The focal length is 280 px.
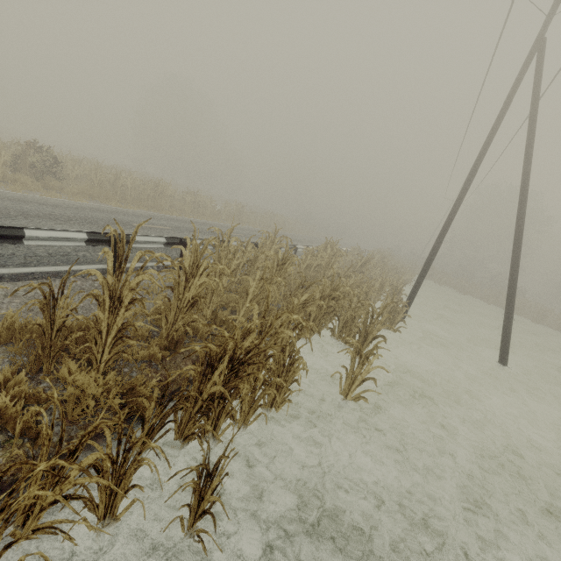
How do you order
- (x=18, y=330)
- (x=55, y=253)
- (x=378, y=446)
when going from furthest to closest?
(x=55, y=253)
(x=378, y=446)
(x=18, y=330)

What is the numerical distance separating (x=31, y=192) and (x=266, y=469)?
1441 centimetres

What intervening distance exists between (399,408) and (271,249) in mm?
6149

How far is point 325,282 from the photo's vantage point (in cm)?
672

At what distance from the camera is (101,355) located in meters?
3.46

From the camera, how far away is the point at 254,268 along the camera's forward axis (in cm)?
830

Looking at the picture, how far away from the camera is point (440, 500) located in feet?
13.4

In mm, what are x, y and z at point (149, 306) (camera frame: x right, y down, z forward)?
(-2628, 519, 5625)

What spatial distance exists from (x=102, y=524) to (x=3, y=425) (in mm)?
1319

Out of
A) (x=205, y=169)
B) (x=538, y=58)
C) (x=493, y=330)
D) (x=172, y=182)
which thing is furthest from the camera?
(x=205, y=169)

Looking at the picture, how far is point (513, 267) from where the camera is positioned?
10062 mm

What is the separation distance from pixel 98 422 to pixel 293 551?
255cm

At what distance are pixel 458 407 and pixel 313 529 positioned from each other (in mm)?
5609

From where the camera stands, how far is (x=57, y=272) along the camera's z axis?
18.0ft

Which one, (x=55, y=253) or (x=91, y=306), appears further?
(x=55, y=253)

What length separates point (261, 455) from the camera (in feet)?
12.4

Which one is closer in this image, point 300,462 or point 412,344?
point 300,462

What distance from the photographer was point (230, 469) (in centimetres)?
345

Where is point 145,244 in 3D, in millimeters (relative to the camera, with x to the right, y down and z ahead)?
(-3399, -897, 7086)

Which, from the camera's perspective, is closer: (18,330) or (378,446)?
(18,330)
